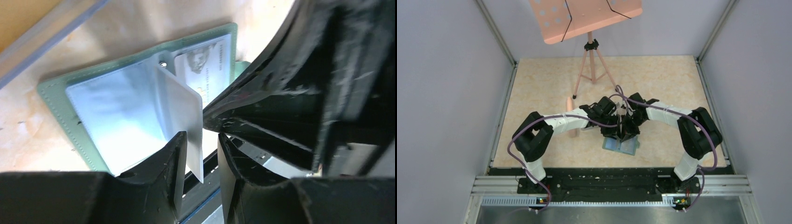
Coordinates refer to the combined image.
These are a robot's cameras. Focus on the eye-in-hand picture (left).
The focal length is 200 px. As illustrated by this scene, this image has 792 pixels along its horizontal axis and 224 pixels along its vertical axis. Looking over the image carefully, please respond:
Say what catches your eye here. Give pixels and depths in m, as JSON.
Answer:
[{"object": "white-grey credit card", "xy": [205, 65], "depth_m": 0.177}]

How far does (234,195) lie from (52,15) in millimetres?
127

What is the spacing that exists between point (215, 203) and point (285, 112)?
30.3 cm

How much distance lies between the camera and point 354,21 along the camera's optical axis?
0.044 metres

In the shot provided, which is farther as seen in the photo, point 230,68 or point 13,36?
point 230,68

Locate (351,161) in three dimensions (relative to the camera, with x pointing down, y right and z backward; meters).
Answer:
(0.019, 0.057, -0.076)

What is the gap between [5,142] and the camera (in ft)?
0.402

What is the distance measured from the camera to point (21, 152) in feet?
0.429

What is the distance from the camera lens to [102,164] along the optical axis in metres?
0.172

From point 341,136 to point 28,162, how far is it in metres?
0.182

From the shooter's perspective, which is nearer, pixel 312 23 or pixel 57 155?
pixel 312 23

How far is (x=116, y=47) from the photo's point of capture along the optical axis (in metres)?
0.134

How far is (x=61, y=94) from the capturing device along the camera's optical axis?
127 millimetres

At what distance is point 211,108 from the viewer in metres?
0.132

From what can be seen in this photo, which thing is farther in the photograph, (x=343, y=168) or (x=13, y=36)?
(x=13, y=36)

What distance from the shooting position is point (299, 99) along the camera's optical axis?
0.092 metres

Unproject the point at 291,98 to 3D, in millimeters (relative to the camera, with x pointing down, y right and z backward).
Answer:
(-6, 42, -93)

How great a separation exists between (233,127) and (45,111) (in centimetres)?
12.1
